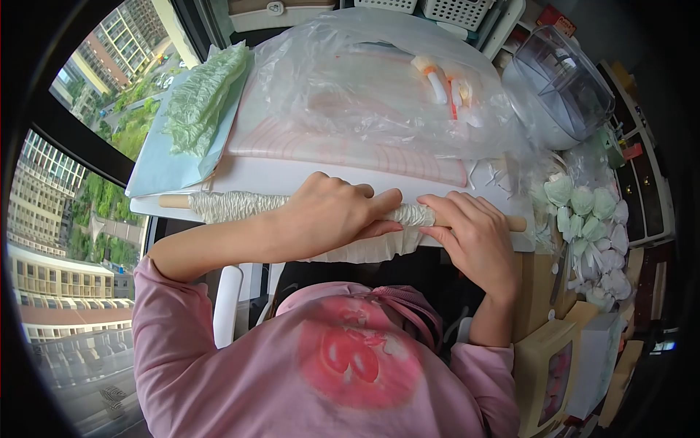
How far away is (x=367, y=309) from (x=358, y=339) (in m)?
0.11

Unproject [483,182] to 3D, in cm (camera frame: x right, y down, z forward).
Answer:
(22.5, -6.7, 32.9)

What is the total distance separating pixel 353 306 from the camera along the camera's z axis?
1.178 feet

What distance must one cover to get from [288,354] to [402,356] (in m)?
0.13

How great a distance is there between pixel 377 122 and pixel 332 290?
343 mm

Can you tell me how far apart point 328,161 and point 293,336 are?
9.18 inches

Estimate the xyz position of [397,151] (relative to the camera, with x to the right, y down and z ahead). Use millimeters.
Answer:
(70, -105, 320)

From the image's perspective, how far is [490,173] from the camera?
13.16 inches

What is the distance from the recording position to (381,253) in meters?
0.28

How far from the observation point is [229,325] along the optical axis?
37.7 centimetres

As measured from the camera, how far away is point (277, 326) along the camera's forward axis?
261mm

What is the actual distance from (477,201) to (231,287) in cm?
45.3

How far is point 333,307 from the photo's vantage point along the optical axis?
348 mm

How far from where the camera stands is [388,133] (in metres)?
0.30

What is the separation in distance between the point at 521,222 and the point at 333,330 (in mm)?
270

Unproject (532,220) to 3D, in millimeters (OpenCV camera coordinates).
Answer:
(335, -2, 314)

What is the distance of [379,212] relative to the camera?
201 millimetres

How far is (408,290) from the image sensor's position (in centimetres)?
48.0

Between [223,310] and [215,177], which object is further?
[223,310]
